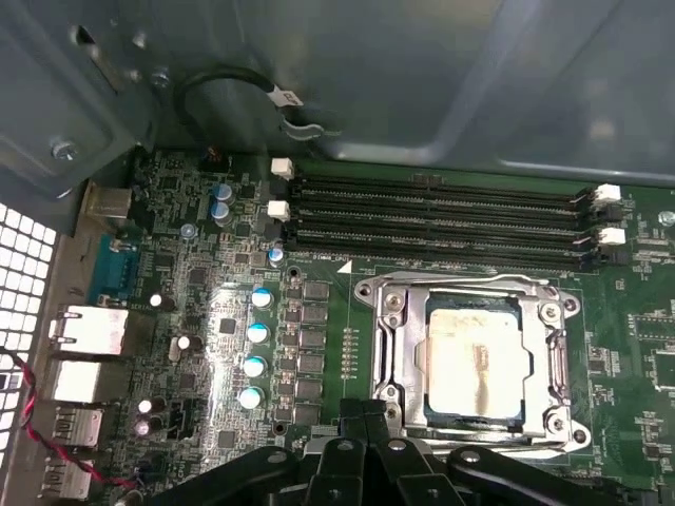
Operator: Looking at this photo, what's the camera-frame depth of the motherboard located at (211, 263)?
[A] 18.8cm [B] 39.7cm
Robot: A
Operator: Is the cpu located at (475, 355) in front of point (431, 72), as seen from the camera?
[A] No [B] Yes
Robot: A
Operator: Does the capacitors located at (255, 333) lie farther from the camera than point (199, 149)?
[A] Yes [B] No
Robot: B
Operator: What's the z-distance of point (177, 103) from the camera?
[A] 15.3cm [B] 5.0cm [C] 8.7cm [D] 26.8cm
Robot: A
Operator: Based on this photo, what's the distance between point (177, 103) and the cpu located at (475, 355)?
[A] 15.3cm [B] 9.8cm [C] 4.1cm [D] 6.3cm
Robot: A
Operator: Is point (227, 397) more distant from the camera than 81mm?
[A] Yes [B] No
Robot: A
